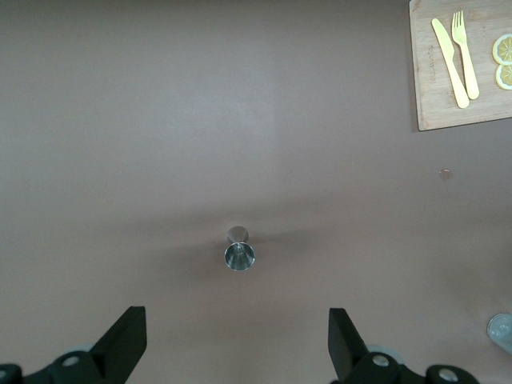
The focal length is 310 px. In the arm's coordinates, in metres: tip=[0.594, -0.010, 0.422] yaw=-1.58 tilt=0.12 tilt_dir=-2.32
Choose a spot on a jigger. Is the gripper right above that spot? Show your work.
Jigger: pixel (238, 255)
Spot straight below the gripper: (233, 190)
Offset right in the picture ~ 0.005 m
Offset up in the picture ~ -0.101 m
Picture right, in the arm's axes = (cos(yaw), sin(yaw)) = (cos(-1.58), sin(-1.58)) = (-0.009, -1.000)
Picture up, in the arm's axes = (-sin(yaw), cos(yaw)) = (1.000, -0.009)
Move = offset right * picture right + offset up * picture up = 0.005 * (-0.009, -1.000) + (-0.101) * (1.000, -0.009) = (-0.101, -0.004) m
New position = tip + move = (0.594, -0.010) + (-0.101, -0.004) = (0.493, -0.014) m
Length of the move = sqrt((-0.101)**2 + (-0.004)**2) = 0.101 m
Lined up (within 0.02 m)? 0.101 >= 0.02, so no
